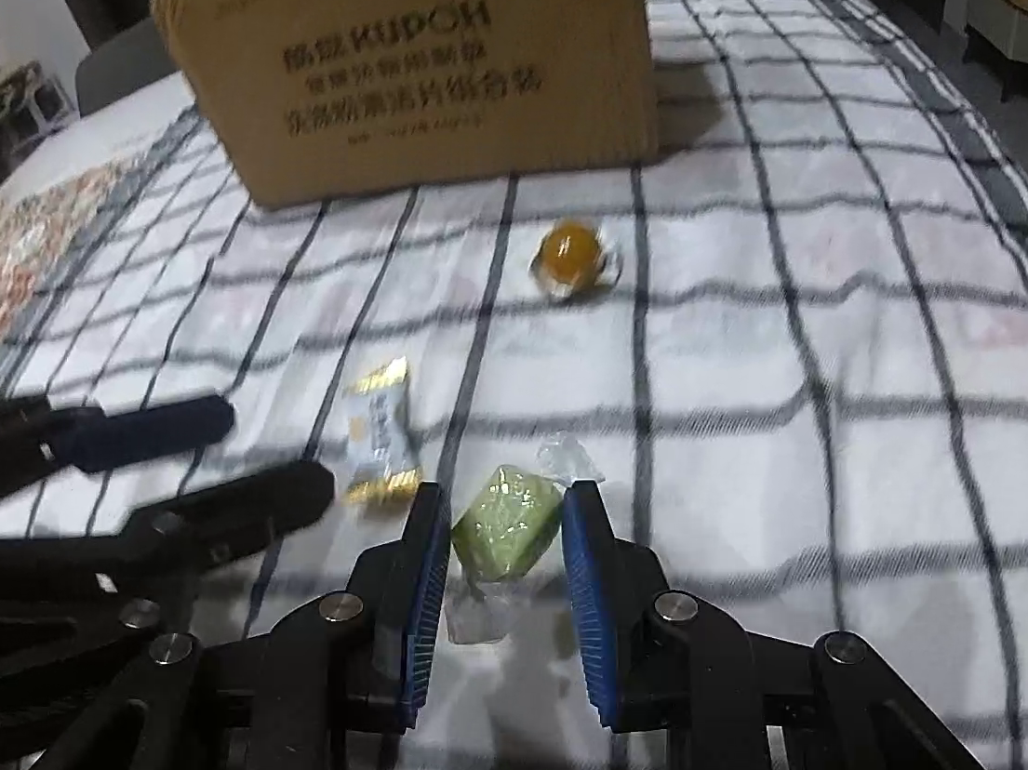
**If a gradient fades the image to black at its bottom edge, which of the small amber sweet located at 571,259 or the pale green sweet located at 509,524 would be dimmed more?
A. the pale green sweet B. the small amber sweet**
A. the pale green sweet

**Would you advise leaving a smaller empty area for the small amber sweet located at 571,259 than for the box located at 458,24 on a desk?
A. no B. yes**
B. yes

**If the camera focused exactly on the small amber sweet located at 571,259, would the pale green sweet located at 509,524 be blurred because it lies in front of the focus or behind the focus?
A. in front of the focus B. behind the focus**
A. in front of the focus

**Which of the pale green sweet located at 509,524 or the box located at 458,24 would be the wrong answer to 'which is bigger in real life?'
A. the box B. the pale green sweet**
B. the pale green sweet

